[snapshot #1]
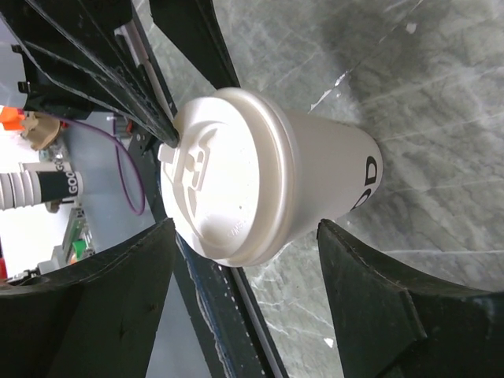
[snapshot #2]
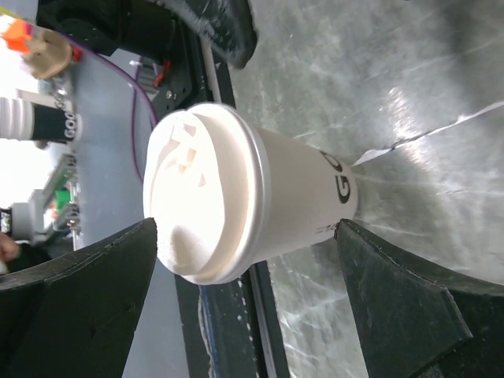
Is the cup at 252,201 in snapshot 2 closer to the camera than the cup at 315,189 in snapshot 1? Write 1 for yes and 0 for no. 1
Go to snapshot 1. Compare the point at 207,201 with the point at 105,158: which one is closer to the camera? The point at 207,201
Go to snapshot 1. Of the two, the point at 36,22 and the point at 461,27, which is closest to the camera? The point at 36,22
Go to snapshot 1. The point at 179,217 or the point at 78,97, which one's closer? The point at 179,217
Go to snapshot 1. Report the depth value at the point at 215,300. Roughly 38.2 centimetres
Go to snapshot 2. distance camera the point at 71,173 Roughly 73.1 centimetres
